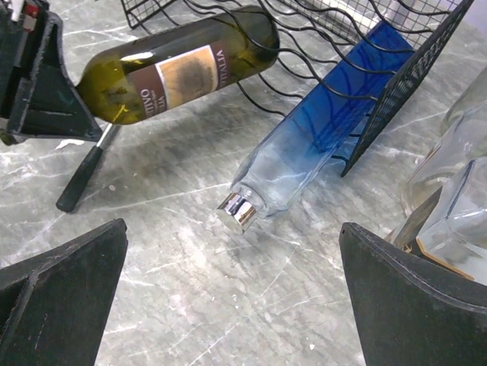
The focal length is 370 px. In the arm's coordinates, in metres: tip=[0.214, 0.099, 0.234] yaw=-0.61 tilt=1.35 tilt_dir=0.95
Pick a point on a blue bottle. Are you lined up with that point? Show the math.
Blue bottle: at (282, 165)
Where the gripper would land if lowered straight down: (231, 313)
Gap right in the picture: about 0.046 m
Gap up in the picture: about 0.123 m
Picture right, in the arm's axes = (cos(yaw), sin(yaw)) = (cos(-0.61), sin(-0.61)) = (0.820, -0.573)
Picture up, in the arm's axes = (-sin(yaw), cos(yaw)) = (0.573, 0.820)
Move = gap right * picture right + gap up * picture up = 0.046 * (0.820, -0.573) + 0.123 * (0.573, 0.820) = (0.108, 0.075) m
New position = tip + move = (0.214, 0.099) + (0.108, 0.075) = (0.322, 0.174) m
Length of the move = sqrt(0.108^2 + 0.075^2) = 0.131 m
Lined up (within 0.02 m)? 0.131 >= 0.02, so no
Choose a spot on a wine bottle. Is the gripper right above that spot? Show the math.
Wine bottle: at (168, 68)
Where the gripper would land if lowered straight down: (231, 313)
Gap right in the picture: about -0.064 m
Gap up in the picture: about 0.204 m
Picture right, in the arm's axes = (cos(yaw), sin(yaw)) = (cos(-0.61), sin(-0.61)) = (0.820, -0.573)
Picture up, in the arm's axes = (-sin(yaw), cos(yaw)) = (0.573, 0.820)
Move = gap right * picture right + gap up * picture up = -0.064 * (0.820, -0.573) + 0.204 * (0.573, 0.820) = (0.064, 0.204) m
New position = tip + move = (0.214, 0.099) + (0.064, 0.204) = (0.278, 0.303) m
Length of the move = sqrt(0.064^2 + 0.204^2) = 0.214 m
Lined up (within 0.02 m)? 0.214 >= 0.02, so no
